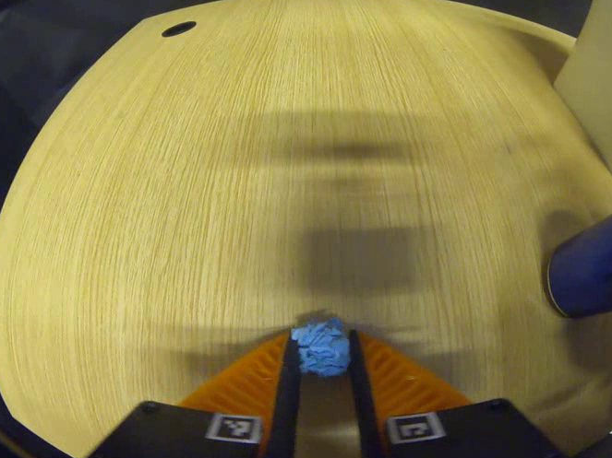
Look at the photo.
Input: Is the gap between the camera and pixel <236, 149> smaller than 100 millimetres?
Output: No.
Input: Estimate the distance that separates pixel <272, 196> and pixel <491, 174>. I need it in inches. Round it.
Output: Estimated: 6 inches.
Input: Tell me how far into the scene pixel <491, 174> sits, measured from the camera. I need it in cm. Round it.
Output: I'd estimate 19 centimetres.
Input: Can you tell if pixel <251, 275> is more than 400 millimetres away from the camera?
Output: No.
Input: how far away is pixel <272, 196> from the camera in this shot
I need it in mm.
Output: Roughly 189 millimetres.
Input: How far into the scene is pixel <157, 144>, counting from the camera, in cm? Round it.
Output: Roughly 22 centimetres.
